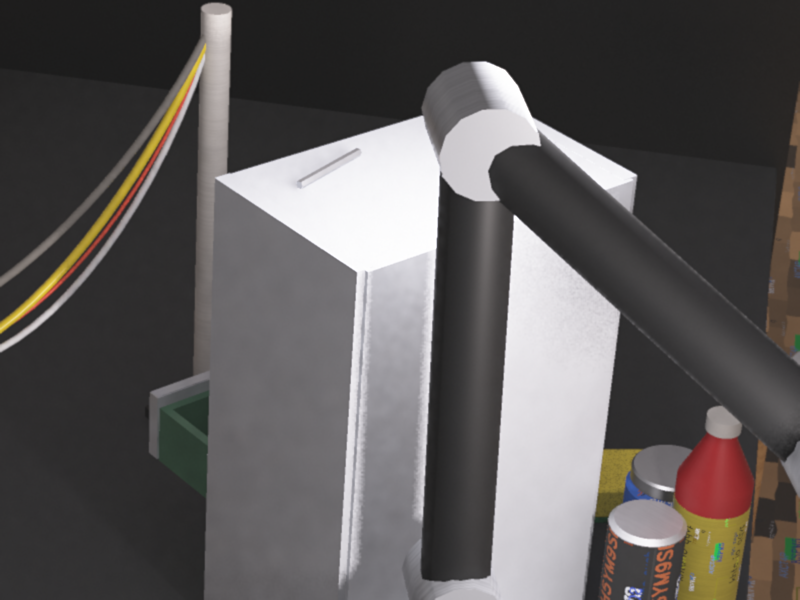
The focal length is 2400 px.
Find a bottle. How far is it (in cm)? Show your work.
Location: (714, 510)
Endpoints: (673, 499), (749, 510)
Size in the image = √((749 − 673)² + (510 − 499)²) = 77 px
Actual size ≈ 6.4 cm
Distance = focal length × actual size / size in the image = 2400 × 6.4 / 77 = 199.5 cm
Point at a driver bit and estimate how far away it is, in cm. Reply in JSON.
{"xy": [328, 168], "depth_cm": 185.6}
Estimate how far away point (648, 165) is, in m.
2.86
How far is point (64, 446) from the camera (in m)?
2.27
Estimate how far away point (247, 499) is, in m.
1.94
